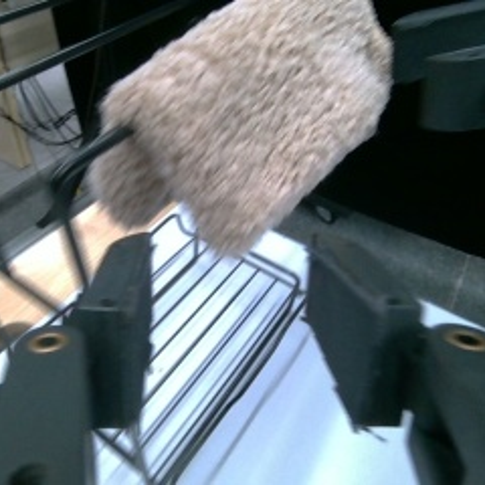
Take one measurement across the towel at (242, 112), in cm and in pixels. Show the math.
Physical span ~ 6.0 cm
Opposite edges: (184, 35), (304, 195)
Apparent span = sqrt((304 - 184)**2 + (195 - 35)**2) = 200 px
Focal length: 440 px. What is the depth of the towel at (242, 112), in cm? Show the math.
Distance = focal length * physical span / apparent span = 440 * 6.0 / 200 = 13.2 cm
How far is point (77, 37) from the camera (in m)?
1.227
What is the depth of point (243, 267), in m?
0.435
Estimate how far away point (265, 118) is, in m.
0.132
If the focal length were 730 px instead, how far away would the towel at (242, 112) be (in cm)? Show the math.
Distance = focal length * physical span / apparent span = 730 * 6.0 / 200 = 21.9 cm
